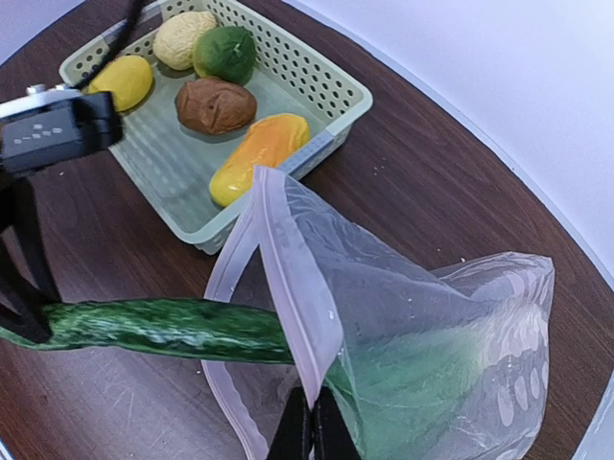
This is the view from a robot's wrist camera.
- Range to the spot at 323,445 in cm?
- ~6.2 cm
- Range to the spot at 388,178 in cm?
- ~34.8 cm
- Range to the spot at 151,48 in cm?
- ~34.4 cm
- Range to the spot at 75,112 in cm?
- ~9.5 cm
